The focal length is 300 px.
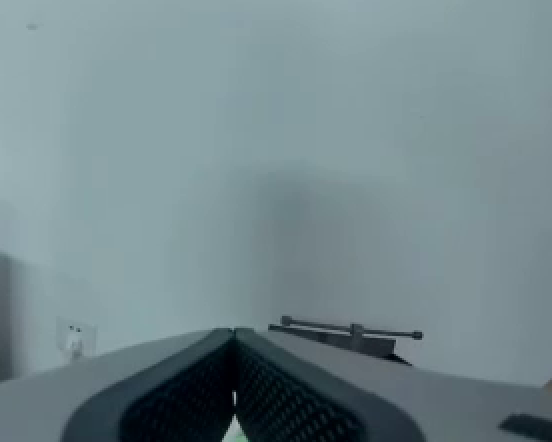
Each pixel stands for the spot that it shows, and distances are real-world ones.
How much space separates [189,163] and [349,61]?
0.349m

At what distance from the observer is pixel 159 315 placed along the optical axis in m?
0.539

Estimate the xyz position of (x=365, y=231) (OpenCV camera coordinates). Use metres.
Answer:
(0.168, 0.020, 0.574)

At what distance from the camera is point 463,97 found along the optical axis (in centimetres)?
56.5

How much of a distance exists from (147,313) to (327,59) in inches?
22.94

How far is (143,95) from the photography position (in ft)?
1.514

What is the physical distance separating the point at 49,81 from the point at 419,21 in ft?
2.431

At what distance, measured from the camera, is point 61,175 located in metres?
0.460

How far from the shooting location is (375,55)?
51.9cm

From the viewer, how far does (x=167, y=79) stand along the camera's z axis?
0.464m

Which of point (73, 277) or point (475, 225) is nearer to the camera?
point (73, 277)

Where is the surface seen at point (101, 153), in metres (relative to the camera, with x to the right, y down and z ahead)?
(-0.308, -0.118, 0.466)

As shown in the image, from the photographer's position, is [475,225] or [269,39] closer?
[269,39]

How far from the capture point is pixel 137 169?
48.3cm

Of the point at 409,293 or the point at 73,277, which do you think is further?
the point at 409,293

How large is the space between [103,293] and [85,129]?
31.3cm

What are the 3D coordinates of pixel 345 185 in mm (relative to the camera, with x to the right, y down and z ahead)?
(127, -64, 551)

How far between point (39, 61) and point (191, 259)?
48.3 centimetres

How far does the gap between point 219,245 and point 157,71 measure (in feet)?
1.088

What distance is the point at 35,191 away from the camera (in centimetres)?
45.5

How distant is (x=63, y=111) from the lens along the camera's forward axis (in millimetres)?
439
